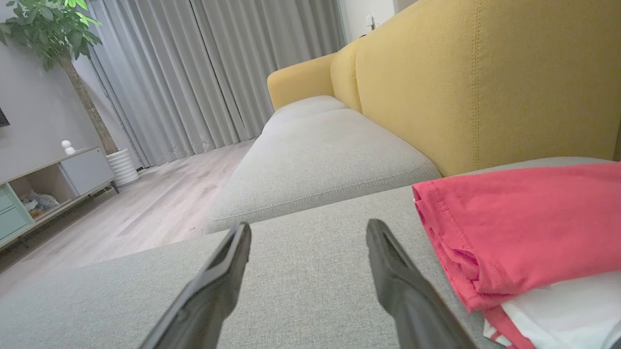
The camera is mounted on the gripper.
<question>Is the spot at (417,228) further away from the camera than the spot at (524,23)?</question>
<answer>No.</answer>
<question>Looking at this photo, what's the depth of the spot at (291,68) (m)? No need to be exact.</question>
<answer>2.83 metres.</answer>
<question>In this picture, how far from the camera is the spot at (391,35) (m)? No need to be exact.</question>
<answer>0.89 metres.</answer>
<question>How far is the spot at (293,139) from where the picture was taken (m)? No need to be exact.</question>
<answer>1.04 metres.</answer>
